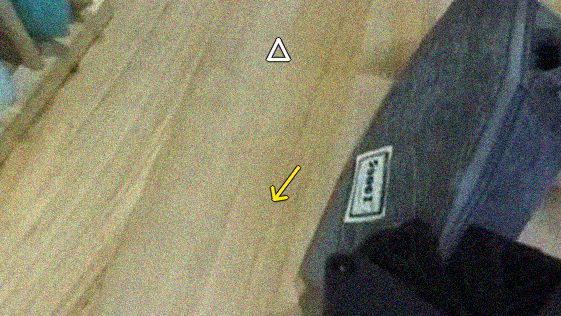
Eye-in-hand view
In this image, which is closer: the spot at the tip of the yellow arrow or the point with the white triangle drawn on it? The spot at the tip of the yellow arrow.
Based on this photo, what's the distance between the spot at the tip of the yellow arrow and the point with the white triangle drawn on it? It's about 10.5 cm.
